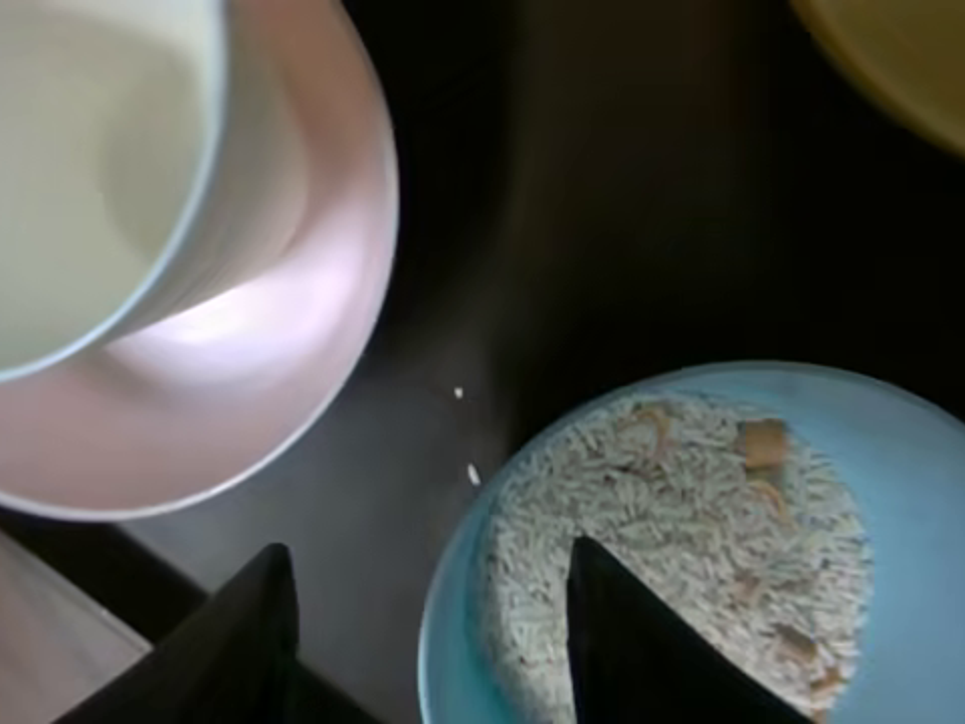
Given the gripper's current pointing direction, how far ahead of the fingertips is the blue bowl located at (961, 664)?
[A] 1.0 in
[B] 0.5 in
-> [A]
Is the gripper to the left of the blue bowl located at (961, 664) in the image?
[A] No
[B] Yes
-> [B]
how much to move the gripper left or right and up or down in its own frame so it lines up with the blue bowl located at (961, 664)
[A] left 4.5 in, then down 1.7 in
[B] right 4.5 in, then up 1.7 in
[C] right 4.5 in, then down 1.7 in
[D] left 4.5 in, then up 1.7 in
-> [C]
